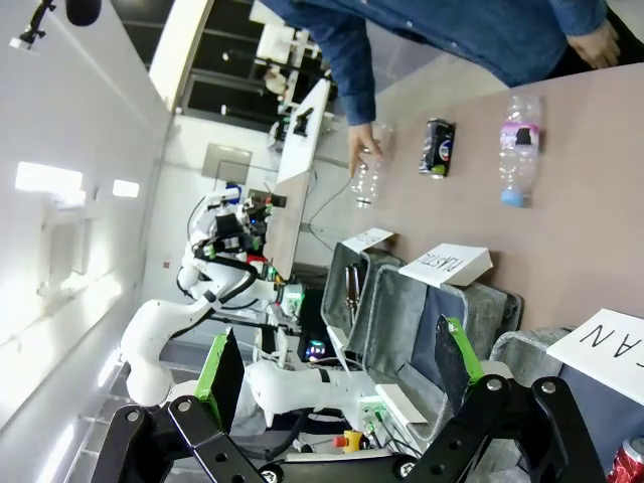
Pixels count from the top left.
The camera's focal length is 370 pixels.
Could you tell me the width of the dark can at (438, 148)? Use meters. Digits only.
0.057
